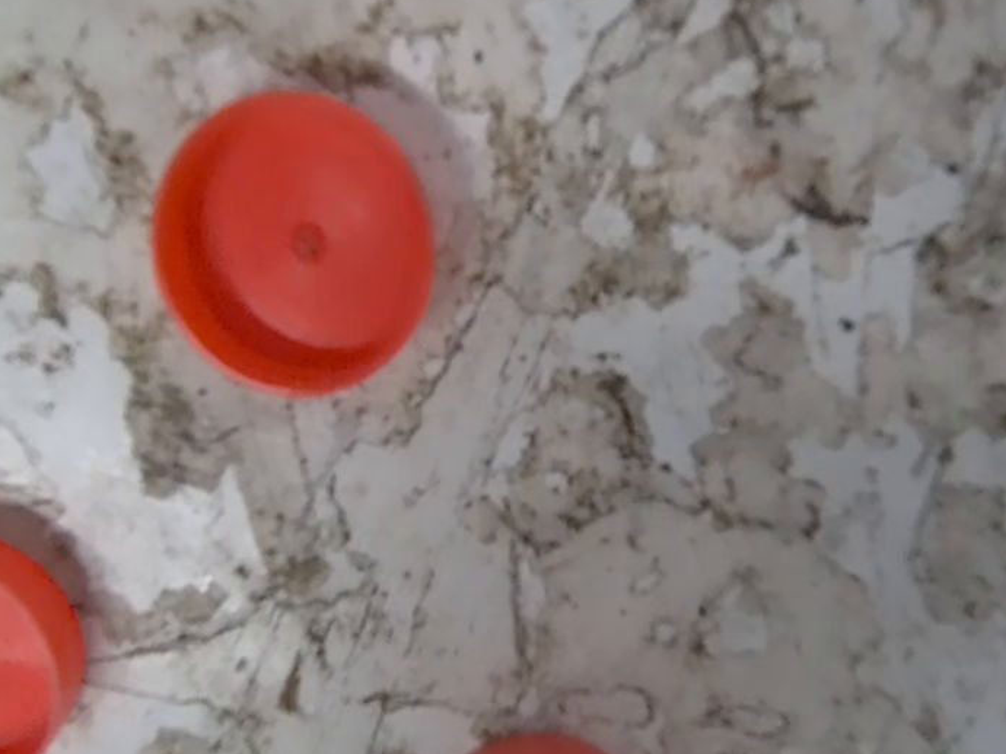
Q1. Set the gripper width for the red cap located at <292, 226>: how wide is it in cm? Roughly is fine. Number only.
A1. 3

